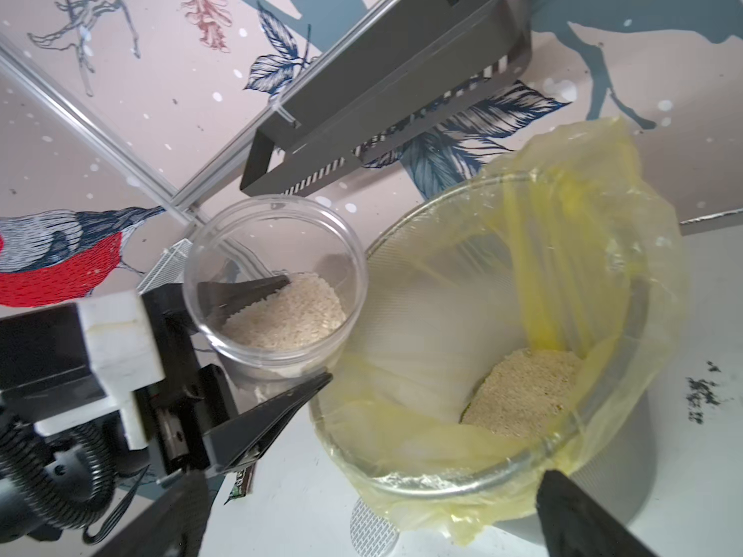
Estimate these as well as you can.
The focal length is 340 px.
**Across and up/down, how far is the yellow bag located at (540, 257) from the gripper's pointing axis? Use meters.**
0.157 meters to the right, 0.024 meters down

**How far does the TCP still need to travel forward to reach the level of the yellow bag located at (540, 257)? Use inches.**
9.5 inches

